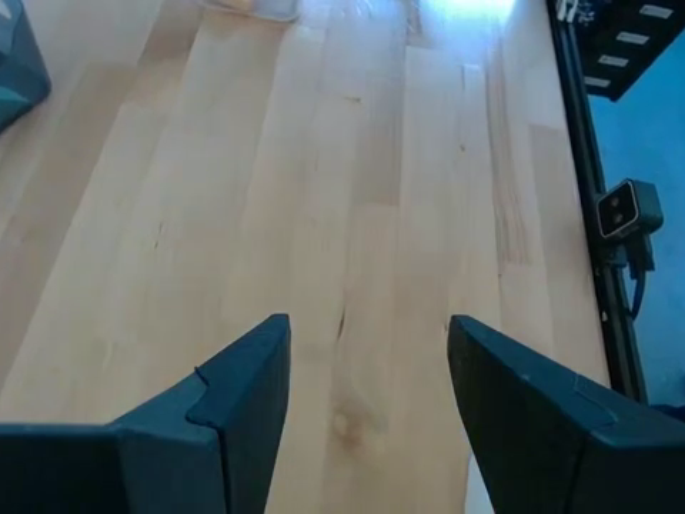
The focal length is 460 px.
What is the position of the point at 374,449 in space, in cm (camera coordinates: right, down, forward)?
(2.4, 14.5, 34.7)

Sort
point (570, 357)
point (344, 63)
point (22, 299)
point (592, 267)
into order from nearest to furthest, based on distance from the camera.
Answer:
point (22, 299) → point (570, 357) → point (592, 267) → point (344, 63)

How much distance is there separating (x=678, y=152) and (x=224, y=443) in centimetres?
226.4

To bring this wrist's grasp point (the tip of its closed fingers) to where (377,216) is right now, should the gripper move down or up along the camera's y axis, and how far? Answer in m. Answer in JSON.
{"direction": "up", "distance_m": 0.059}

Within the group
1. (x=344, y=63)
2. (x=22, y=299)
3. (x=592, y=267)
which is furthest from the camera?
(x=344, y=63)

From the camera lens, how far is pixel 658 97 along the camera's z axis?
1989mm

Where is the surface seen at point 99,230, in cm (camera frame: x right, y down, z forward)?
(-20.9, -2.3, 38.7)

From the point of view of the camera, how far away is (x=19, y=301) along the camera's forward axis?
348mm

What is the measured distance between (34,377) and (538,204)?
480mm

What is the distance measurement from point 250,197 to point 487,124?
0.285m

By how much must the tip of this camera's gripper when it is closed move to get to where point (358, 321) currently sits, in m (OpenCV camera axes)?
(0.008, 0.035, 0.282)

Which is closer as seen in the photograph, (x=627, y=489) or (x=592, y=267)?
(x=627, y=489)

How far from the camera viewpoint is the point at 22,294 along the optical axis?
0.350 m

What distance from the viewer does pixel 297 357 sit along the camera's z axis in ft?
1.207

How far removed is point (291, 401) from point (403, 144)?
0.946ft

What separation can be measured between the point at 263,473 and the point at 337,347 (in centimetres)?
29.4

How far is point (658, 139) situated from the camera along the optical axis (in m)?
1.863

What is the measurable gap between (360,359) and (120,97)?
1.150 feet

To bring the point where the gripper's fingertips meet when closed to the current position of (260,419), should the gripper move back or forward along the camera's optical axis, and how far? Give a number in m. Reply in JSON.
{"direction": "back", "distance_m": 0.030}

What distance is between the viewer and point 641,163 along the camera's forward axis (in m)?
1.777

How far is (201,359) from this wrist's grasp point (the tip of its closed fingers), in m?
0.276

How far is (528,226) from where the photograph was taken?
47.3 centimetres

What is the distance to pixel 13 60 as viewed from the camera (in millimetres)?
388

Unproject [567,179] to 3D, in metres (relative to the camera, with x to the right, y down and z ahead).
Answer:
(0.244, -0.085, 0.511)

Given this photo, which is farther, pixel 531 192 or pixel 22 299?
pixel 531 192

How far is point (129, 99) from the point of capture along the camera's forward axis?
458 millimetres

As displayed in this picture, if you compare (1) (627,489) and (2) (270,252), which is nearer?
(1) (627,489)
